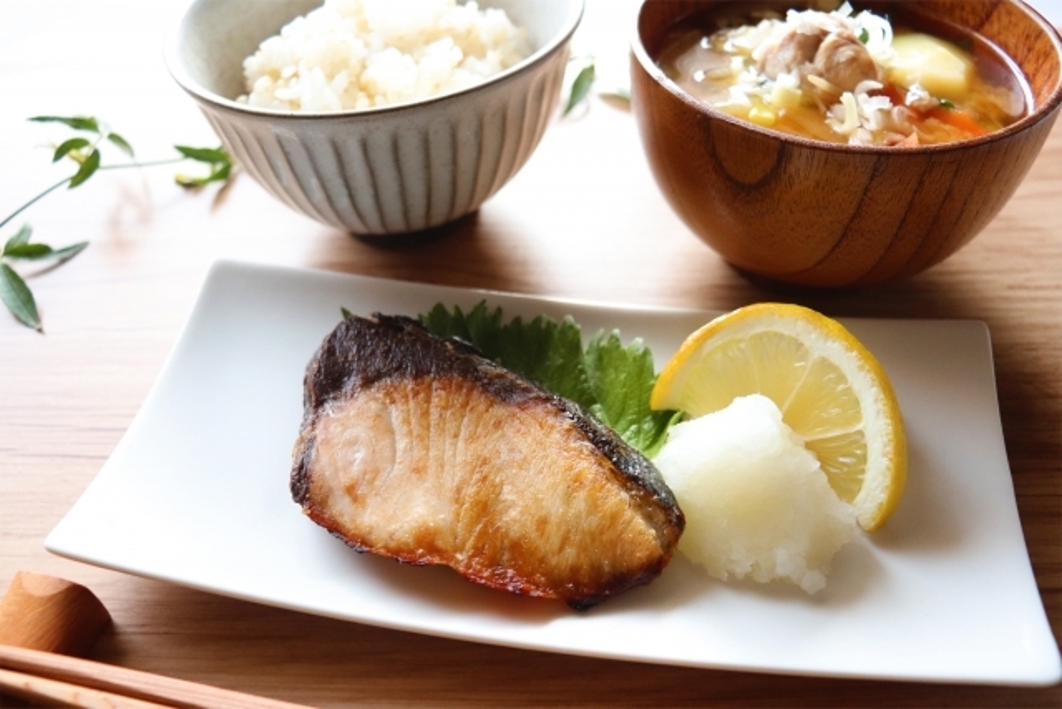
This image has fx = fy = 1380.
Query: In this picture, how far from the camera is the lemon slice?
A) 34 cm
B) 18 cm
Result: A
Query: Estimate the distance from the camera to the small green leaf at 72,122.
A) 23 cm
B) 11 cm
C) 46 cm
D) 92 cm
Result: C
Query: Distance of the green leaf sprig at 569,366 from the lens?
A) 11 cm
B) 20 cm
C) 37 cm
D) 70 cm
Result: C
Query: What's the camera depth reading for the surface at 808,409?
A) 23 cm
B) 34 cm
Result: B
Query: Guess how far the grilled fish fillet is from the lens.
A) 33 cm
B) 48 cm
Result: A
Query: What is the depth value of the surface at 687,580?
A) 32 cm
B) 51 cm
Result: A
Query: Can you tell how far the surface at 619,567 is from the camera?
A) 75 cm
B) 32 cm
C) 21 cm
D) 49 cm
Result: B
Query: What distance separates the small green leaf at 72,122 from the lemon slice at 803,396?
A) 7 cm
B) 26 cm
C) 14 cm
Result: B
